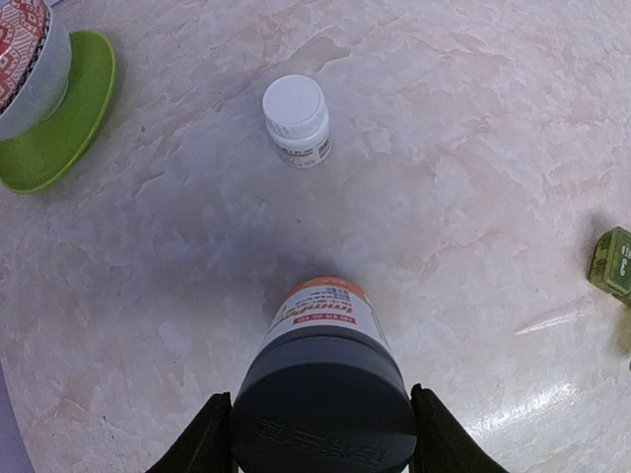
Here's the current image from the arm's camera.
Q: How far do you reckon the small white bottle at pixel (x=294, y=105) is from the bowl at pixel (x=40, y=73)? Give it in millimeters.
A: 189 millimeters
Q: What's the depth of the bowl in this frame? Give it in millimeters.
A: 170 millimeters
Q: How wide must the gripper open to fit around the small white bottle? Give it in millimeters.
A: 31 millimeters
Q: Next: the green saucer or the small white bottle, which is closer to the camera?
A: The small white bottle
